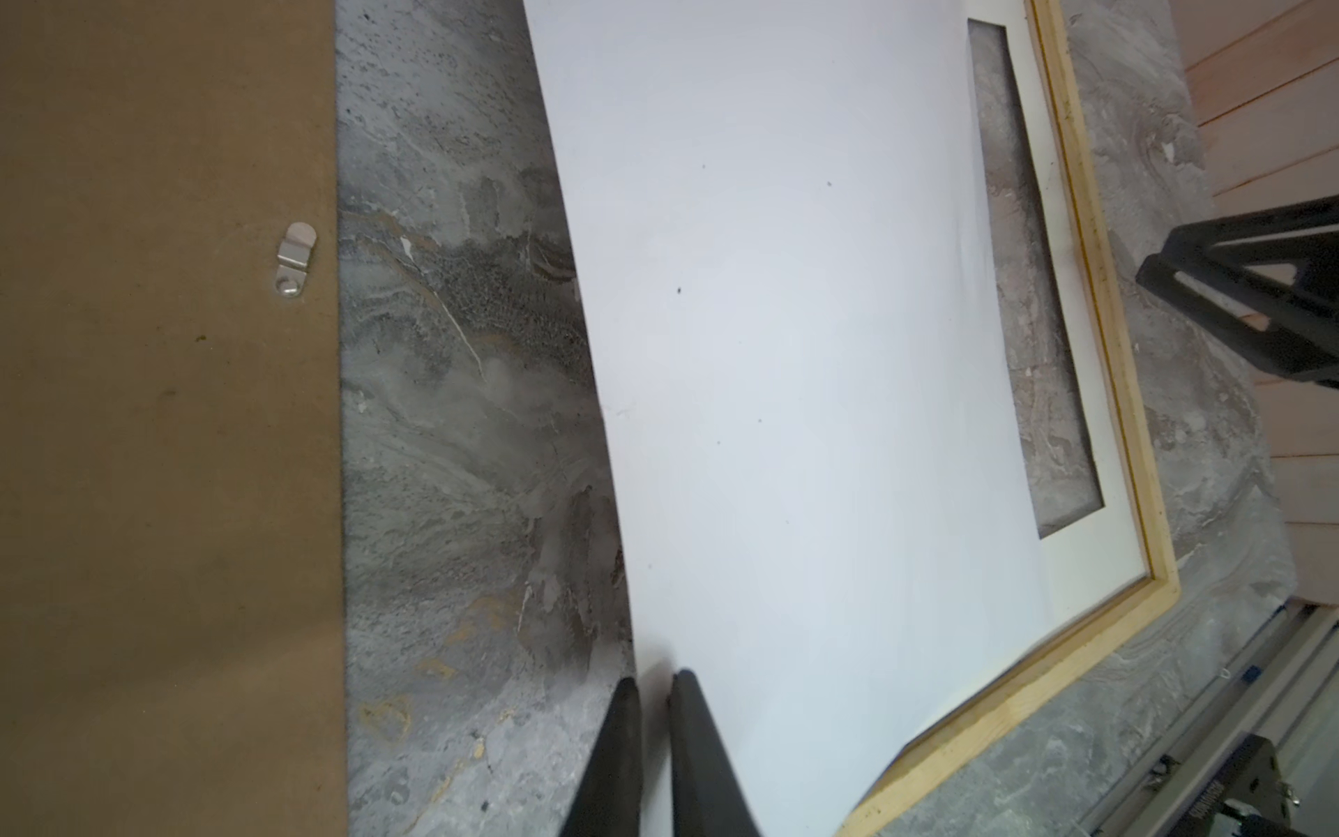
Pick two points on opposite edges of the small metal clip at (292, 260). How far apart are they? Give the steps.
Physical size ≈ 2.3 cm
Endpoints: (283, 296), (303, 222)
Apparent size = sqrt((303 - 283)^2 + (296 - 222)^2) = 77 px
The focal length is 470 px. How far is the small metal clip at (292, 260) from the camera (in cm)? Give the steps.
Depth = focal length * physical size / apparent size = 470 * 2.3 / 77 = 14.0 cm
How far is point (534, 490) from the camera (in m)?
0.173
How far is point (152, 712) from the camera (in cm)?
12.7
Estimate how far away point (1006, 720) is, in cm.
23.1
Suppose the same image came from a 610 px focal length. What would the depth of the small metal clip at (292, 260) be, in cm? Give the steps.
Depth = focal length * physical size / apparent size = 610 * 2.3 / 77 = 18.2 cm
